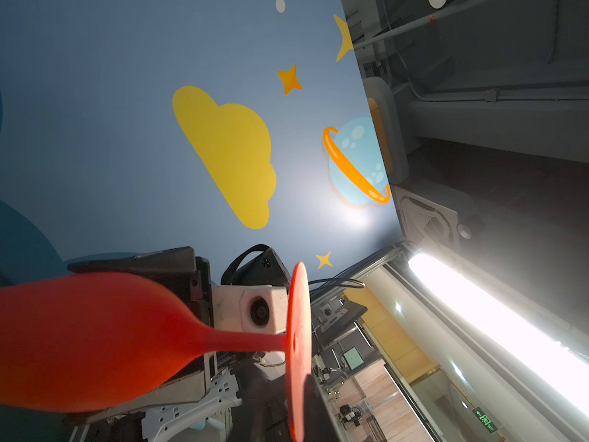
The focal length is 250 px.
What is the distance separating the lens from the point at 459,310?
63.8cm

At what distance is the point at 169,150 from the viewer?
0.574m

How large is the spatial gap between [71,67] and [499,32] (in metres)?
3.079

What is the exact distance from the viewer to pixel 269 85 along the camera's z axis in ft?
1.946

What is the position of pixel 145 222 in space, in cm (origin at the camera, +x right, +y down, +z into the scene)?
(-37.9, 0.7, 61.4)

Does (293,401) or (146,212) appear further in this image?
(146,212)

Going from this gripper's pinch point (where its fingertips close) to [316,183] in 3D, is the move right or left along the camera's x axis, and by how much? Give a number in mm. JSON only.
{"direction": "right", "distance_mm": 65}

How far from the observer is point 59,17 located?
450 mm

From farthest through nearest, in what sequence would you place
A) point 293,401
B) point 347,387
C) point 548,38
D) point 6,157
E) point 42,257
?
point 347,387 → point 548,38 → point 42,257 → point 6,157 → point 293,401

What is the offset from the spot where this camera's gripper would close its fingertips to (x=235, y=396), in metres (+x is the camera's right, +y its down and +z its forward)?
(-0.119, 0.281, 0.392)

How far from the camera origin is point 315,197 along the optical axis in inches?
29.02

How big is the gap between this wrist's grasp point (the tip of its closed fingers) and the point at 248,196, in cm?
60.8

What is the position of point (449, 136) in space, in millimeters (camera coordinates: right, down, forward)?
(1464, -728, 2514)

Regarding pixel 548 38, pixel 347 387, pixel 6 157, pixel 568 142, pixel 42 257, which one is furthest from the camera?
pixel 347 387

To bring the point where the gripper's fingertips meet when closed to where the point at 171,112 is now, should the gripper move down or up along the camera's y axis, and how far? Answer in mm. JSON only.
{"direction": "up", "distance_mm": 276}

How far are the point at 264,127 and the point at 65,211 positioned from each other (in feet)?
1.625

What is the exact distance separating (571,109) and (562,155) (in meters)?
0.263

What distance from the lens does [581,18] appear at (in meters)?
1.885

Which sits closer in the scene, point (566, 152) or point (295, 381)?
point (295, 381)

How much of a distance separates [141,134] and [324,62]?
1.447 feet

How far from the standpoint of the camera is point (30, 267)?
562 millimetres

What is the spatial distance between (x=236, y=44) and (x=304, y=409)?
0.627 m

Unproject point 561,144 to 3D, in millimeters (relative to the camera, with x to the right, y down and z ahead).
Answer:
(1678, -443, 1710)

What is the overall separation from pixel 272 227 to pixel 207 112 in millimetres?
322

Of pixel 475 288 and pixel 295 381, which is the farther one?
pixel 475 288

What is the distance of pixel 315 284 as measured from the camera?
33.89 inches

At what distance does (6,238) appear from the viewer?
0.531m
